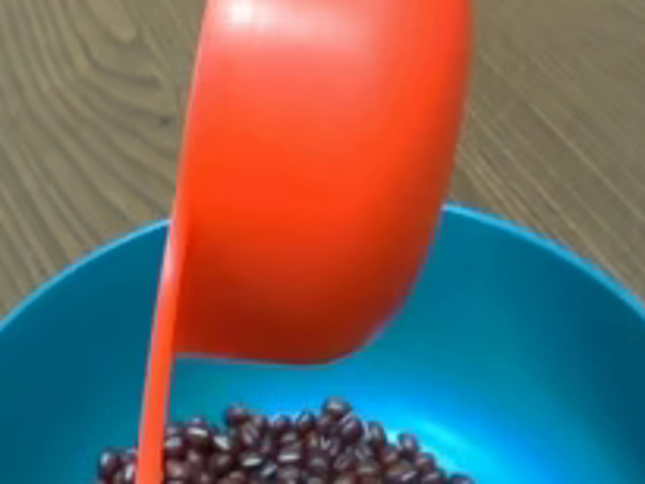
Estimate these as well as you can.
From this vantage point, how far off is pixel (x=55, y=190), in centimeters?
About 41.8 centimeters.

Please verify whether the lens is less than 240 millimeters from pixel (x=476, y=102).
Nope.

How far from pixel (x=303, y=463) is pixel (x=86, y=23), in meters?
About 0.309 meters.

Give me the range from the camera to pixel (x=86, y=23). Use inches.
About 19.8 inches.

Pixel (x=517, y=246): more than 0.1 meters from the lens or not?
Yep.

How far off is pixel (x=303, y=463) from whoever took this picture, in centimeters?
About 26.7 centimeters.

